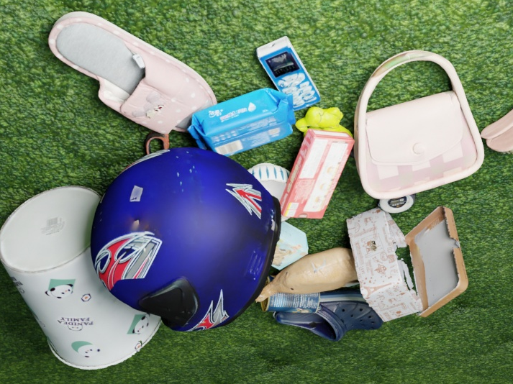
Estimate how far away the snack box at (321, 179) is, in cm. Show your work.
Opposite edges: (332, 131), (297, 218)
Physical span across the line of sight ≈ 14.8 cm
Span in pixels = √((332 - 297)² + (218 - 131)²) = 94 px
Focal length ≈ 660 px
Distance from the camera = focal length × physical span / span in pixels = 660 × 14.8 / 94 = 103.9 cm
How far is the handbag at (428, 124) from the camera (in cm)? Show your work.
Opposite edges: (416, 50), (416, 193)
Physical span across the line of sight ≈ 21.6 cm
Span in pixels = 193 - 50 = 143 px
Distance from the camera = focal length × physical span / span in pixels = 660 × 21.6 / 143 = 99.7 cm
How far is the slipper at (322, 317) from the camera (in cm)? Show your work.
Opposite edges: (276, 321), (375, 312)
Physical span across the line of sight ≈ 21.7 cm
Span in pixels = √((375 - 276)² + (321 - 312)²) = 99 px
Distance from the camera = focal length × physical span / span in pixels = 660 × 21.7 / 99 = 144.7 cm
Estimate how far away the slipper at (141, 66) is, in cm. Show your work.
Opposite edges: (55, 22), (205, 107)
Physical span across the line of sight ≈ 23.9 cm
Span in pixels = √((205 - 55)² + (107 - 22)²) = 172 px
Distance from the camera = focal length × physical span / span in pixels = 660 × 23.9 / 172 = 91.7 cm
